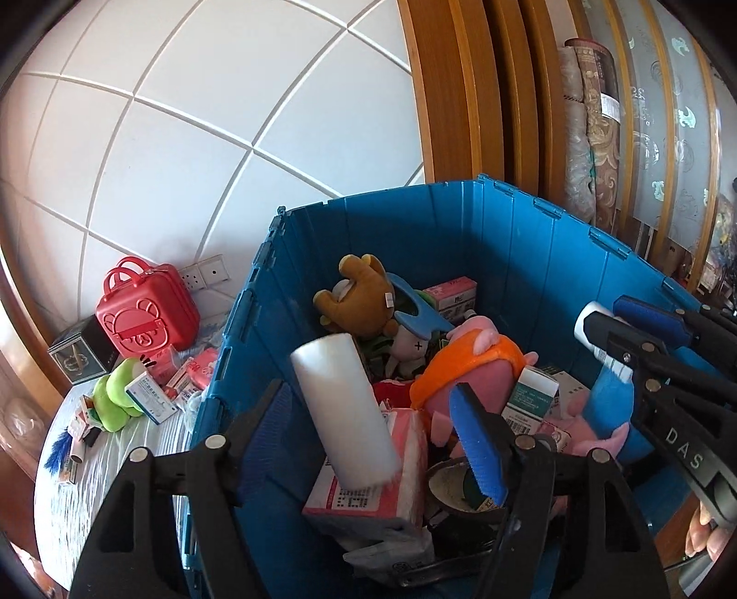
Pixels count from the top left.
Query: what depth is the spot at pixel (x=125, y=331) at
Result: 56.3 cm.
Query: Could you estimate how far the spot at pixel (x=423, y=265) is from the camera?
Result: 57.3 cm.
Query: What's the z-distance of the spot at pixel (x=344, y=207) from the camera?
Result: 49.3 cm.
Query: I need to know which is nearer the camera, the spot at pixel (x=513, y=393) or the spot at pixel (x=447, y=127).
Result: The spot at pixel (x=513, y=393).
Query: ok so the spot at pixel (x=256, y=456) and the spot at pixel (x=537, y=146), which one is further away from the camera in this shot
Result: The spot at pixel (x=537, y=146).
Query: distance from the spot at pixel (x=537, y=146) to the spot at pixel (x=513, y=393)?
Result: 76.5 cm.
